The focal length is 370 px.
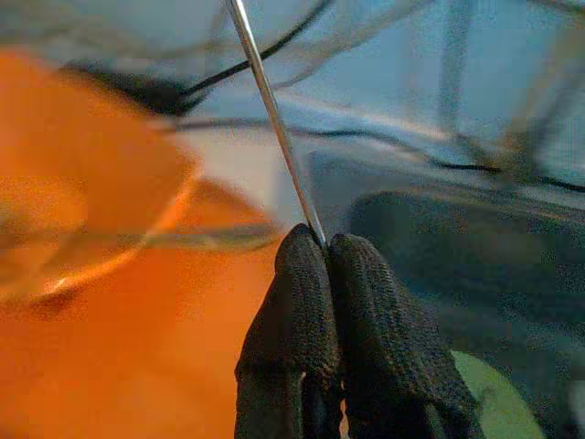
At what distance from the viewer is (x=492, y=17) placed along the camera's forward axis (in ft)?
1.24

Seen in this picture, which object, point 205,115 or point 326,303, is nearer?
point 326,303

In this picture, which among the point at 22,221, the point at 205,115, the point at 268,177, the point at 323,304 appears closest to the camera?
the point at 323,304

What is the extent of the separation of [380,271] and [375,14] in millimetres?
378

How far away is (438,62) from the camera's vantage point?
1.331ft

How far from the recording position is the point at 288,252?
82 mm

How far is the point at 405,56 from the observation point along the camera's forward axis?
15.93 inches

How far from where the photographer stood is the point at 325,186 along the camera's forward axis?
37.6 cm

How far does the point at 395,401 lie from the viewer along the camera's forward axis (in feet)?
0.18

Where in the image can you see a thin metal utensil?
(277,127)

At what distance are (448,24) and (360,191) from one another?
19.6 centimetres

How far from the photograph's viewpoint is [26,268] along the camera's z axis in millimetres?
177

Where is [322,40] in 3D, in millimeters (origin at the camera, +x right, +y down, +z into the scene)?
(29, -189, 393)

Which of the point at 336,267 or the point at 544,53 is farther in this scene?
the point at 544,53

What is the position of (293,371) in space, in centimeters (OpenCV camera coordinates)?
(0.0, 2.3, 5.6)

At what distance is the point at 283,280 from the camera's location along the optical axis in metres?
0.07

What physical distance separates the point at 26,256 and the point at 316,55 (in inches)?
13.21

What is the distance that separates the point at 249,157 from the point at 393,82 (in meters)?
0.19
